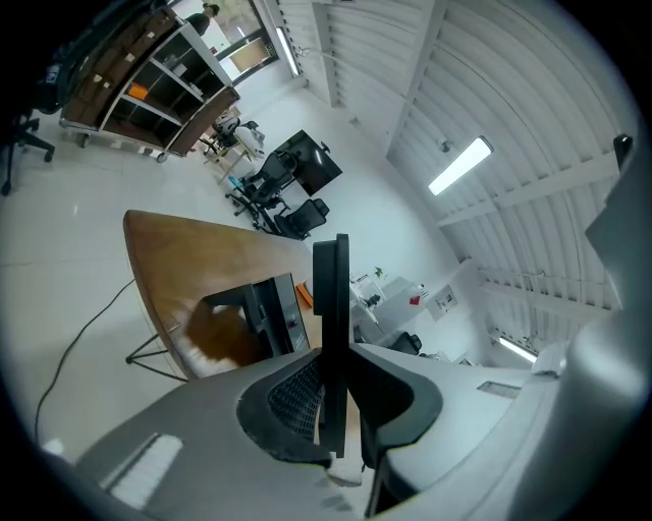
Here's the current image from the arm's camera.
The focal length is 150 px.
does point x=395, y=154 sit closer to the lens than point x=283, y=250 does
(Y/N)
N

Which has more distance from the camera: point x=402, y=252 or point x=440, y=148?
Point x=402, y=252 is farther.

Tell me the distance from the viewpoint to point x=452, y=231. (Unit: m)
It's roughly 2.26 m from the lens.

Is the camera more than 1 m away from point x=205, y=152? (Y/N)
Y

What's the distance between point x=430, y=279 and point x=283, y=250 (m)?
Looks like 2.64 m.

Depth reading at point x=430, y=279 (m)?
Around 2.35 m.

